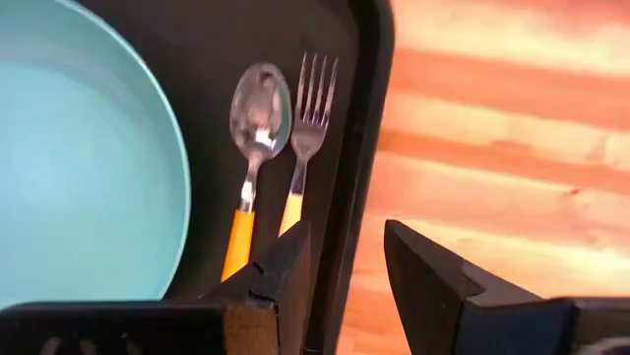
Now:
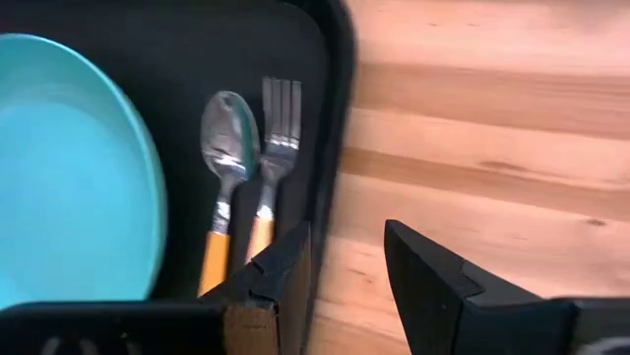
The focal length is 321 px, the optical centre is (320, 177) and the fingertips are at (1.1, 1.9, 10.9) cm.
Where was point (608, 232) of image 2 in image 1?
[588, 199]
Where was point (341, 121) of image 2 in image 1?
[379, 101]
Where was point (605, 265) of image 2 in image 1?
[585, 226]
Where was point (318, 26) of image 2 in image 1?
[353, 6]
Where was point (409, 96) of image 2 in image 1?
[436, 81]
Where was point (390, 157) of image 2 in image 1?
[415, 136]
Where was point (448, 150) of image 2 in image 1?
[466, 131]
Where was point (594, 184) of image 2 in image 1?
[577, 161]
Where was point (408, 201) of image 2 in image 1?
[430, 177]
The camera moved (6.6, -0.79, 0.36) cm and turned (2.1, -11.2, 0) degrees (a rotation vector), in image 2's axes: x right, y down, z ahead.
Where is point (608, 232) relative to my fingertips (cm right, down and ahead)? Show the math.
Match in image 1: (588, 199)
Lens distortion: small
With the camera's turn undone = (588, 199) rotated by (-2.1, 11.2, 0) degrees = (719, 217)
Parallax in x = 719 − 608 = 111 px
Pixels from centre = 719 − 320 = 399 px
Depth = (focal length × move right − pixels from centre × move ahead) ÷ parallax = (321 × 6.6 − 399 × 0.36) ÷ 111 = (2118.6 − 143.64) ÷ 111 = 1974.96 ÷ 111 = 17.8 cm
Right of the camera ≈ 16.2 cm
Down from the camera ≈ 3.1 cm
From the fingertips = (right, down, depth) − fingertips = (16.2, 3.1, 17.8) − (1.1, 1.9, 10.9) = (15.1, 1.2, 6.9) cm
Between the fingers? no
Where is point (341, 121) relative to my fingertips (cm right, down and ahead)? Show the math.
Match in image 1: (379, 101)
Lens distortion: small
With the camera's turn undone = (379, 101) rotated by (-2.1, 11.2, 0) degrees = (446, 109)
Parallax in x = 446 − 341 = 105 px
Pixels from centre = 446 − 320 = 126 px
Depth = (focal length × move right − pixels from centre × move ahead) ÷ parallax = (321 × 6.6 − 126 × 0.36) ÷ 105 = (2118.6 − 45.36) ÷ 105 = 2073.24 ÷ 105 = 19.7 cm
Right of the camera = (x − centre x) × depth ÷ focal length = (341 − 320) × 19.7 ÷ 321 = 1.3 cm
Down from the camera = (y − centre y) × depth ÷ focal length = (121 − 177) × 19.7 ÷ 321 = -3.4 cm
From the fingertips = (right, down, depth) − fingertips = (1.3, -3.4, 19.7) − (1.1, 1.9, 10.9) = (0.2, -5.3, 8.8) cm
Between the fingers? no
